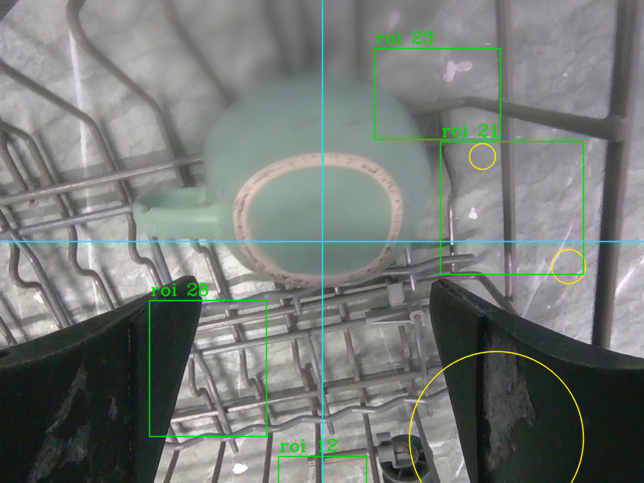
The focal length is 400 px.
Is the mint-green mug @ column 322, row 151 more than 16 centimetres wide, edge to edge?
No.
